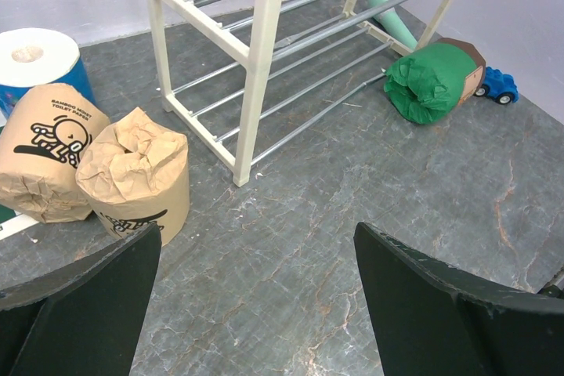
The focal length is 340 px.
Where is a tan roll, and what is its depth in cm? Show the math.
Pixel: (56, 121)
Opposite edges: (25, 213), (79, 93)
Apparent span = √((79 - 25)² + (213 - 93)²) = 132 px
Actual span ≈ 14.4 cm
Distance = focal length · actual span / apparent span = 340 · 14.4 / 132 = 37.1 cm
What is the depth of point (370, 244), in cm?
12.8
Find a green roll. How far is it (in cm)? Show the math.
Pixel: (435, 76)
Opposite edges: (415, 51), (456, 105)
Apparent span = √((456 - 415)² + (105 - 51)²) = 68 px
Actual span ≈ 10.5 cm
Distance = focal length · actual span / apparent span = 340 · 10.5 / 68 = 52.5 cm
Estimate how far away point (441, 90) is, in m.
0.508
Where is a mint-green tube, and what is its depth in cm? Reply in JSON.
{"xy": [388, 19], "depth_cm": 70.2}
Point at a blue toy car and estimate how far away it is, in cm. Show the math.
Pixel: (499, 88)
Opposite edges: (495, 99), (503, 73)
Apparent span = √((503 - 495)² + (99 - 73)²) = 27 px
Actual span ≈ 5.2 cm
Distance = focal length · actual span / apparent span = 340 · 5.2 / 27 = 65.5 cm
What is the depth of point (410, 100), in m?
0.560
